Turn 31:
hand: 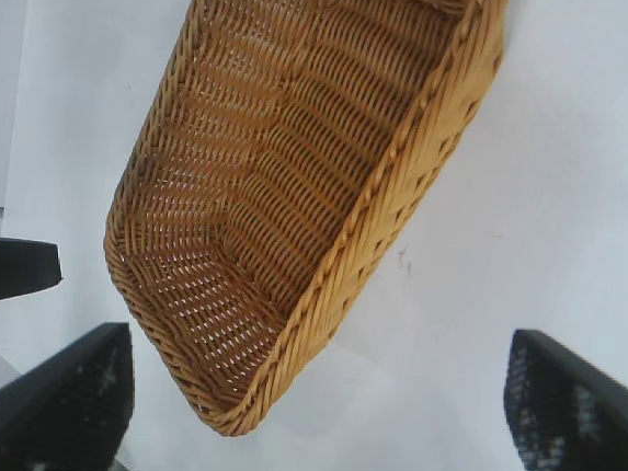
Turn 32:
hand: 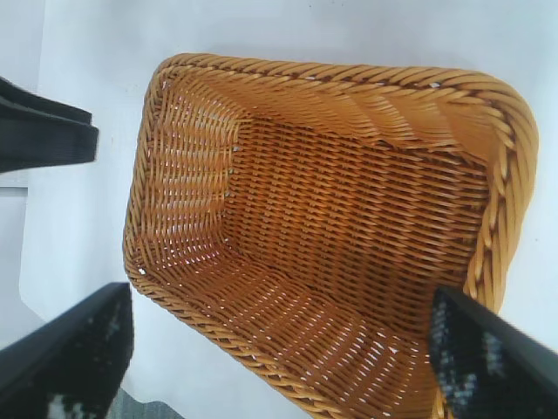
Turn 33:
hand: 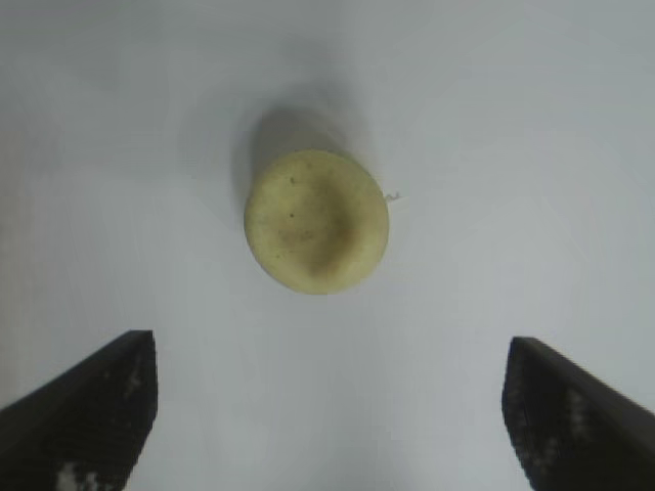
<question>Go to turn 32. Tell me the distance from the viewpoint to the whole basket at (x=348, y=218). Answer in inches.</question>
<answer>~12.9 inches</answer>
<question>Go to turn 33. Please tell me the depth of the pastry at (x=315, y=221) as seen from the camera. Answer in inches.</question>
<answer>~7.7 inches</answer>
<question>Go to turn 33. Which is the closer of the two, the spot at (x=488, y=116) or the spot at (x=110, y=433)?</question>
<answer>the spot at (x=110, y=433)</answer>
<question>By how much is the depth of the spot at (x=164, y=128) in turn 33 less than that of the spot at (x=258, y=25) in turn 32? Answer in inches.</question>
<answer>6.4 inches</answer>
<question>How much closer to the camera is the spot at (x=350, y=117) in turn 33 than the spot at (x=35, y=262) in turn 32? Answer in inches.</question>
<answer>19.1 inches</answer>
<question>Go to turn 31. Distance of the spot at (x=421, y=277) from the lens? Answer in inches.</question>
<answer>~12.8 inches</answer>
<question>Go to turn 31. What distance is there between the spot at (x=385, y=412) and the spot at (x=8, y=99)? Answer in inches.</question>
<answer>~23.7 inches</answer>
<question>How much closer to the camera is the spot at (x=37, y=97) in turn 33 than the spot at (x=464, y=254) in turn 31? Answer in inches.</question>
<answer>3.3 inches</answer>
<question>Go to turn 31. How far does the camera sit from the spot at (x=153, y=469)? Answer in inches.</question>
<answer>~20.1 inches</answer>
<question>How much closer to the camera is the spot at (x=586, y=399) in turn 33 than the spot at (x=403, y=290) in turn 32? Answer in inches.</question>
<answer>8.3 inches</answer>
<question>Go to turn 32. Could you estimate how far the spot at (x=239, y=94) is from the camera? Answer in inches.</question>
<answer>~13.0 inches</answer>
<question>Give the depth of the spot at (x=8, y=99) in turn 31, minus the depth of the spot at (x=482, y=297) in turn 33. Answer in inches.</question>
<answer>17.4 inches</answer>
